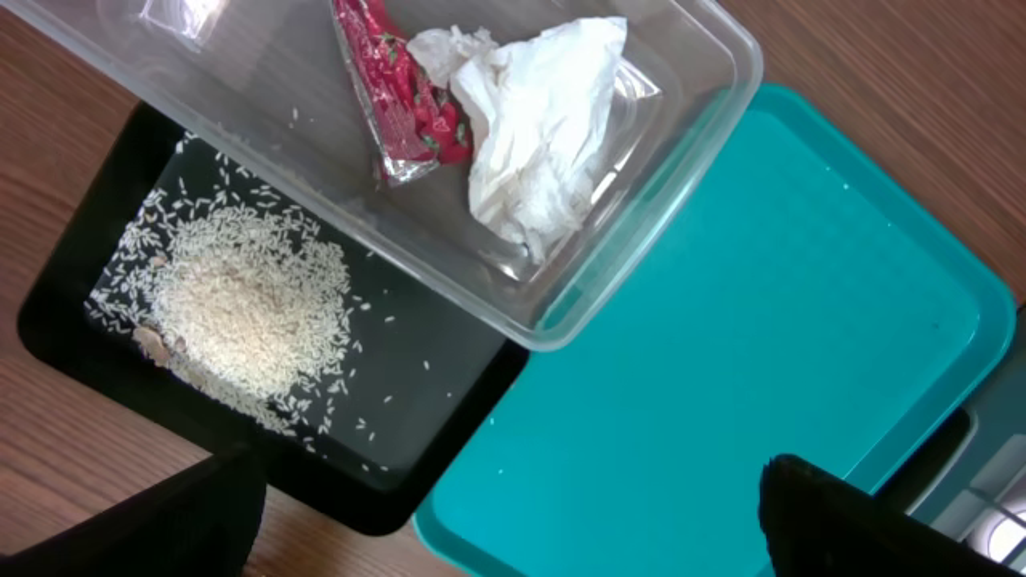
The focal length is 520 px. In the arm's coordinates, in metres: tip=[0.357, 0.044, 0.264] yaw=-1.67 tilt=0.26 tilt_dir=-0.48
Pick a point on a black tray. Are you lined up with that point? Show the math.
Black tray: pixel (372, 502)
Spot straight below the gripper: (474, 257)
Gap right in the image ≈ -0.077 m
Gap up in the image ≈ -0.183 m
Image right, in the arm's axes = (cos(yaw), sin(yaw)) = (cos(-1.67), sin(-1.67)) = (-0.099, -0.995)
Image up, in the arm's axes = (-sin(yaw), cos(yaw)) = (0.995, -0.099)
Move = gap right × image right + gap up × image up = -0.077 × (-0.099, -0.995) + (-0.183) × (0.995, -0.099) = (-0.174, 0.095) m
Goal = tip + move = (0.357, 0.044) + (-0.174, 0.095) = (0.183, 0.139) m
Length of the move = √((-0.174)² + 0.095²) = 0.198 m
Lined up (within 0.02 m)? 0.198 ≥ 0.02, so no
